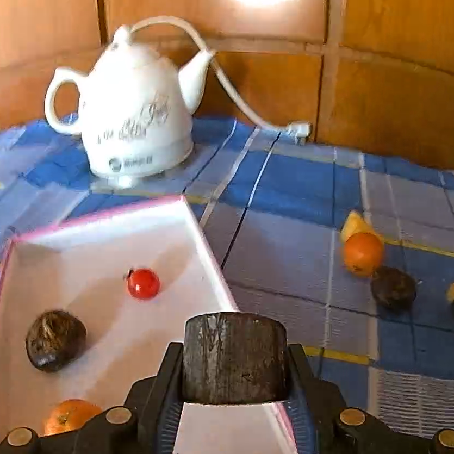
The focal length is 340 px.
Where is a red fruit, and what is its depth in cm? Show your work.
Pixel: (143, 284)
Endpoints: (126, 284), (160, 284)
Size in the image = 160 - 126 = 34 px
Actual size ~ 2.6 cm
Depth = focal length * actual size / size in the image = 340 * 2.6 / 34 = 26.0 cm
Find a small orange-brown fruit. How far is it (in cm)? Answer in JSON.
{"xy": [364, 249], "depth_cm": 27.3}
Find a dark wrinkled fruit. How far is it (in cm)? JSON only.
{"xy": [56, 335], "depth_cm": 20.8}
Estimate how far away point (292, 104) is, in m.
0.48
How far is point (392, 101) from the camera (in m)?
0.44
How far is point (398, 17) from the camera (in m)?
0.34
